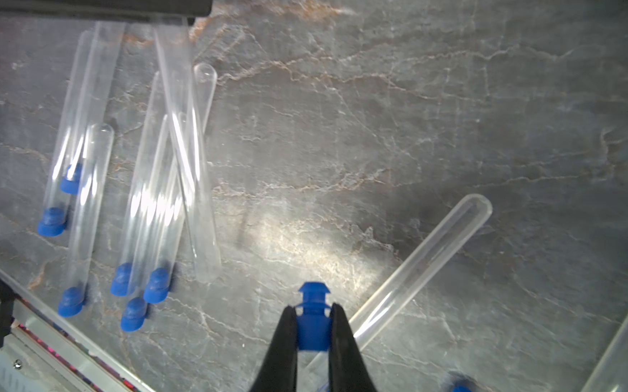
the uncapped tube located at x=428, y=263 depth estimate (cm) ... 13.5
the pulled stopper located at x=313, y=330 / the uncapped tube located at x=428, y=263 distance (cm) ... 8.1
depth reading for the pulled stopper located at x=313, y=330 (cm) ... 8.5
